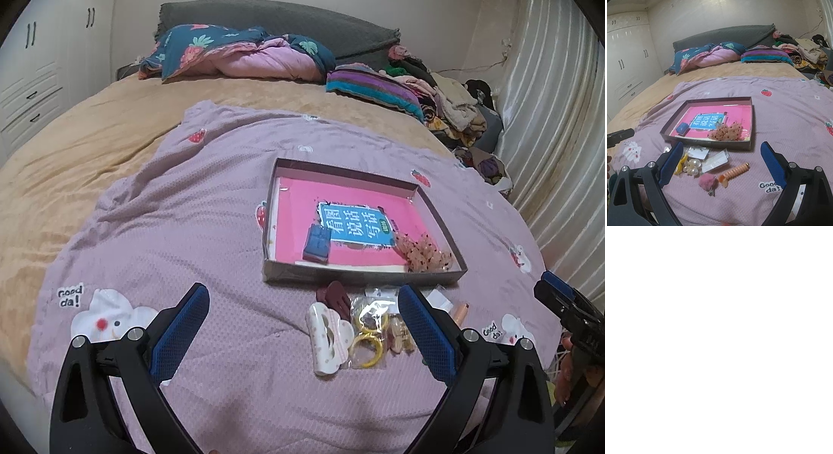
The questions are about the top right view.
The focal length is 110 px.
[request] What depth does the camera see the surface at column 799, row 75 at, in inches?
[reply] I'd say 24.7 in.
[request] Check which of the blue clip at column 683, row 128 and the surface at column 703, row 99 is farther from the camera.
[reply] The surface at column 703, row 99 lies farther out.
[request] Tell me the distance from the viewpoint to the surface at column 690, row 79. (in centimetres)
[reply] 96.4 cm from the camera.
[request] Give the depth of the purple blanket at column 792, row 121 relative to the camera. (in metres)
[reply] I'd say 0.296 m.
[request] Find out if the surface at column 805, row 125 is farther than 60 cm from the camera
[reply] No
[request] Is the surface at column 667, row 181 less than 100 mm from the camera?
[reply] Yes
